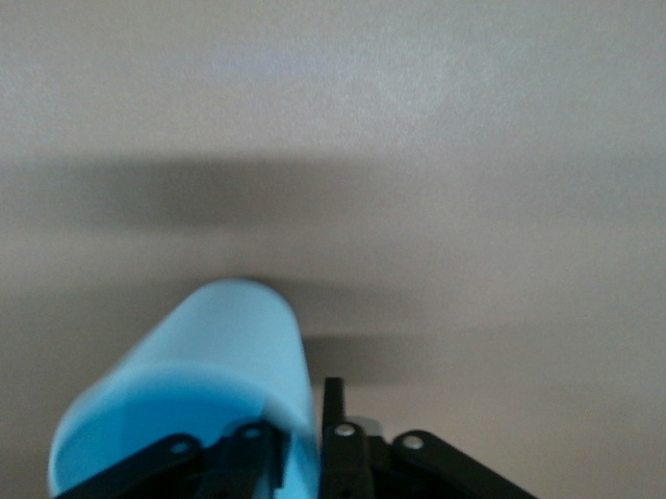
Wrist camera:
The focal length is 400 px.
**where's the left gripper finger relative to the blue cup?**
inside the cup's opening

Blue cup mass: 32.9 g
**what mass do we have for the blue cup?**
32.9 g

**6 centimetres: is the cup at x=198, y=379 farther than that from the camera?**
Yes

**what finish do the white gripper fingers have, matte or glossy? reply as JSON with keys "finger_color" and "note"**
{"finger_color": "black", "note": "the gripper fingers are black, not white"}

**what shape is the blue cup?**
roughly cylindrical, open at one end

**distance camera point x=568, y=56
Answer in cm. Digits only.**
16.1

